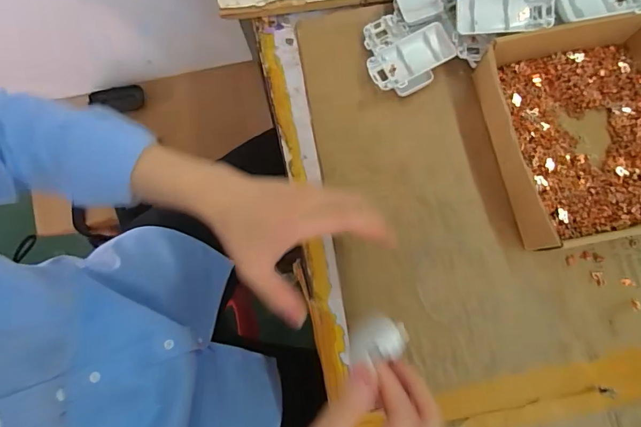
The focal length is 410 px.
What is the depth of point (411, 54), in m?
0.457
